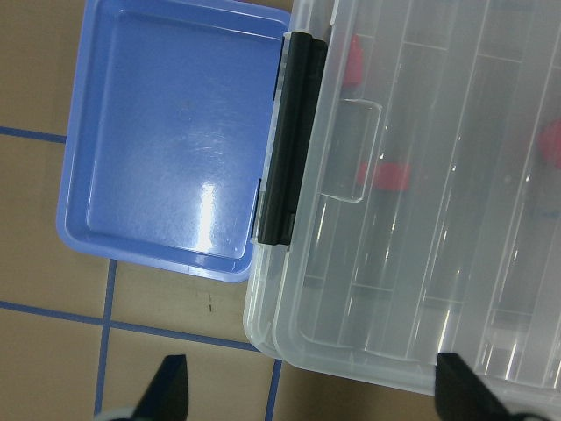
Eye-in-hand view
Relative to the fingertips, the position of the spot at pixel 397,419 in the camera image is lower.
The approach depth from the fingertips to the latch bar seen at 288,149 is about 20 centimetres.
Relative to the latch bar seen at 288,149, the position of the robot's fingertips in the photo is lower.
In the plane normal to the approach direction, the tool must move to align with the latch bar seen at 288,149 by 1 centimetre to the left and 9 centimetres up.
